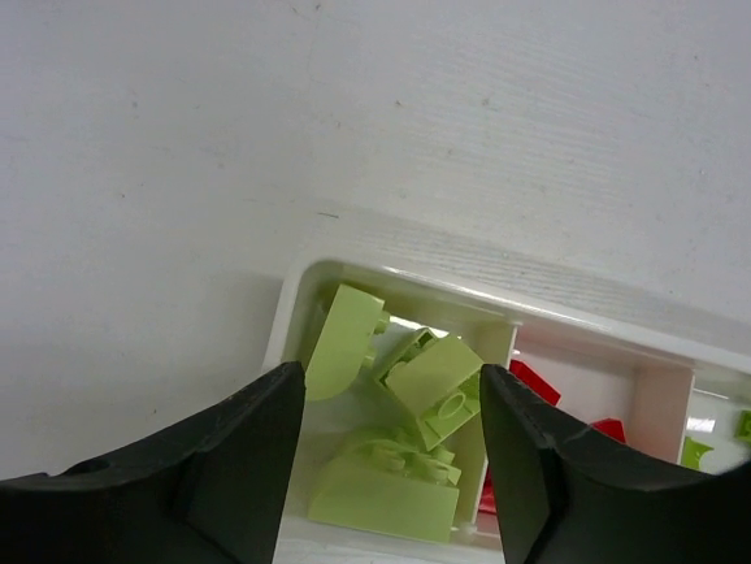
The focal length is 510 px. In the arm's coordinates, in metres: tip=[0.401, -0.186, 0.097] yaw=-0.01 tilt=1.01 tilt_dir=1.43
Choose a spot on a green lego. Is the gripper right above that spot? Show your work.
Green lego: pixel (356, 317)
Going straight down, the gripper lands at: (374, 373)
Offset right in the image ≈ -0.008 m
Offset up in the image ≈ 0.022 m
Image right, in the arm's axes = (cos(yaw), sin(yaw)) = (cos(-0.01), sin(-0.01)) = (1.000, -0.010)
Image up, in the arm's axes = (-sin(yaw), cos(yaw)) = (0.010, 1.000)
Move = offset right × image right + offset up × image up = -0.008 × (1.000, -0.010) + 0.022 × (0.010, 1.000) = (-0.008, 0.022) m
Target = tip + move = (0.401, -0.186) + (-0.008, 0.022) = (0.393, -0.164) m
Length of the move = √((-0.008)² + 0.022²) = 0.023 m
Lined up (within 0.02 m)? 0.023 ≥ 0.02, so no
